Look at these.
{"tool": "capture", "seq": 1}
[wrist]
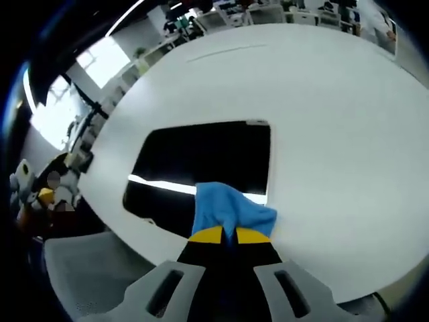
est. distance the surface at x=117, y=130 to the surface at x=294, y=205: 515 millimeters.
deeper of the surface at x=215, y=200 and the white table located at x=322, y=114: The white table located at x=322, y=114.
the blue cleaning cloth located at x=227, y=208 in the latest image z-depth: 114 millimeters.
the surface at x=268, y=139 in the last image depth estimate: 158 millimeters.
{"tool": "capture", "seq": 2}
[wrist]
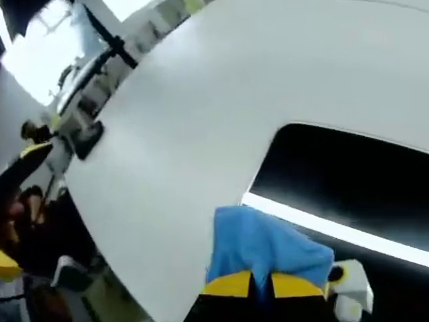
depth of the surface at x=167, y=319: 143 millimeters.
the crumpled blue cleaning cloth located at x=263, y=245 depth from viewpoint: 107 millimeters.
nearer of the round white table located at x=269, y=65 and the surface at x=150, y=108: The round white table located at x=269, y=65.
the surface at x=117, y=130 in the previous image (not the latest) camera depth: 373 millimeters.
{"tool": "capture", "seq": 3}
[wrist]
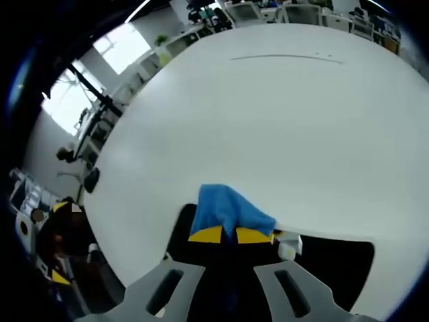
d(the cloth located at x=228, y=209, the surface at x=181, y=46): 4464 millimeters.
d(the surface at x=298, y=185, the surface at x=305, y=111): 110 millimeters.
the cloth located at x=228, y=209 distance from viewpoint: 113 millimeters.
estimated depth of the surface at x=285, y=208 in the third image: 126 millimeters.
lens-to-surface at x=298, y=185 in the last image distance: 130 millimeters.
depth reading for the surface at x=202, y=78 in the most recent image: 316 millimeters.
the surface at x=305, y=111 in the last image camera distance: 164 millimeters.
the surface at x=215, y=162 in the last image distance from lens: 181 millimeters.
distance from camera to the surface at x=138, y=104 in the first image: 396 millimeters.
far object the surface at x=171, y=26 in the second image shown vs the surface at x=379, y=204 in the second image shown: The surface at x=171, y=26 in the second image shown.
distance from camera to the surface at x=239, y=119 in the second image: 215 millimeters.
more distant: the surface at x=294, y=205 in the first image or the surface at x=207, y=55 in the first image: The surface at x=207, y=55 in the first image.
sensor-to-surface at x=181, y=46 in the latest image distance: 2839 millimeters.
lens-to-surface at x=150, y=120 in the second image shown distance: 316 millimeters.
